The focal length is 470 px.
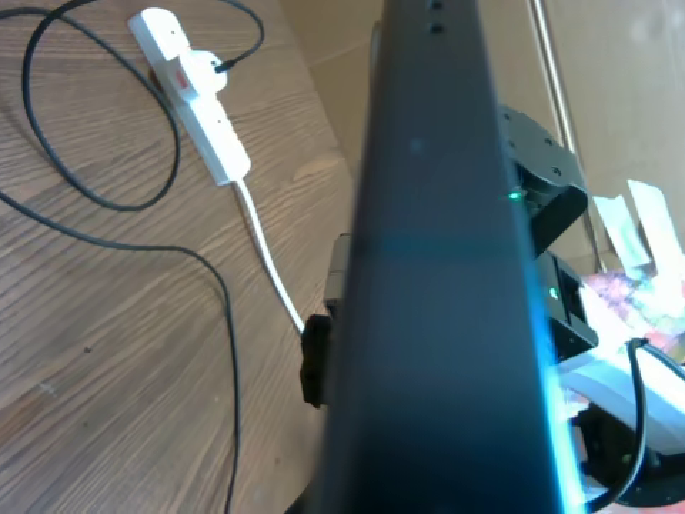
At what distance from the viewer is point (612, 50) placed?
77.3 centimetres

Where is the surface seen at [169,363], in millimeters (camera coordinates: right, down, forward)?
(-166, 103, 462)

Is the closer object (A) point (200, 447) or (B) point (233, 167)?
(A) point (200, 447)

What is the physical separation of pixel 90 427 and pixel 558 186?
38.4 cm

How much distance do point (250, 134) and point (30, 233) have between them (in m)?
0.37

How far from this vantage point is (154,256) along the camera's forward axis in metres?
0.48

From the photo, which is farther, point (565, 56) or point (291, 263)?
point (565, 56)

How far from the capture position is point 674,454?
36.2 centimetres

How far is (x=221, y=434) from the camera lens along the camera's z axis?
1.639 ft

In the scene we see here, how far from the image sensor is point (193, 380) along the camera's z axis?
0.48m

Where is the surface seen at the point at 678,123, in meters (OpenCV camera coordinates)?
(0.616, -0.245, 0.792)

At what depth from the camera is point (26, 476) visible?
0.34m

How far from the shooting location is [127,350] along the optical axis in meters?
0.43

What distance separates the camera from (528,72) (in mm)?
825

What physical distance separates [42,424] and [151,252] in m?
0.18

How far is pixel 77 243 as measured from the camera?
41.2cm

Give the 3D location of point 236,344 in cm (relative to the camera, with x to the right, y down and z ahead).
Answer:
(-12.3, 10.3, 55.5)

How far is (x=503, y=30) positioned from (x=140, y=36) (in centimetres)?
60.5

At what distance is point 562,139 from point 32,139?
0.83m

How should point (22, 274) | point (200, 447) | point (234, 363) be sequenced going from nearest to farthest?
1. point (22, 274)
2. point (200, 447)
3. point (234, 363)

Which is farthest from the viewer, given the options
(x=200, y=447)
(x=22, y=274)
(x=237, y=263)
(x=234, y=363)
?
(x=237, y=263)

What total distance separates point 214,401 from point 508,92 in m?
0.73

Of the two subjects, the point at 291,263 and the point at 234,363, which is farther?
the point at 291,263
